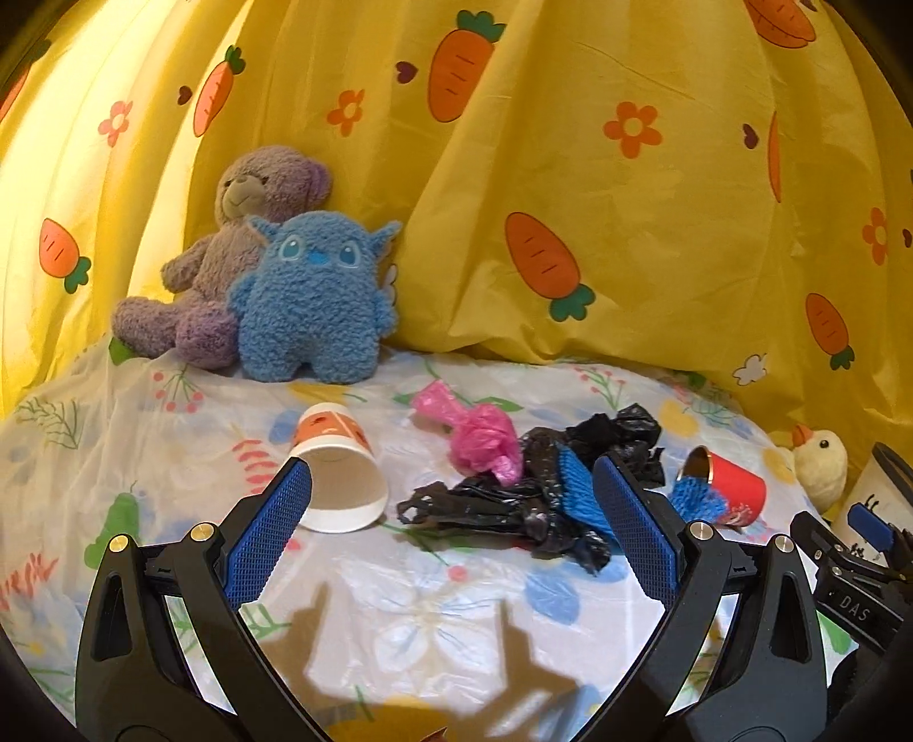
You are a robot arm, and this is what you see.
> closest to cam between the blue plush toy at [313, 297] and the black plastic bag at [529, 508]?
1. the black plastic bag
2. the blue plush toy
1. the black plastic bag
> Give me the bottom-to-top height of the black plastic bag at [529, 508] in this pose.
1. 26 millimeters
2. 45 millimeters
2. 45 millimeters
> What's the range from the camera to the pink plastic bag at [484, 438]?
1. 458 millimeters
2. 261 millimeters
2. 261 millimeters
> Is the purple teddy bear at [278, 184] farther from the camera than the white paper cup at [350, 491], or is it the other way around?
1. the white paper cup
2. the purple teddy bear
2. the purple teddy bear
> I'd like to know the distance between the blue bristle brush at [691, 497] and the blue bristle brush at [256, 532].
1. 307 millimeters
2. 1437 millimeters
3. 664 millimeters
1. 307 millimeters
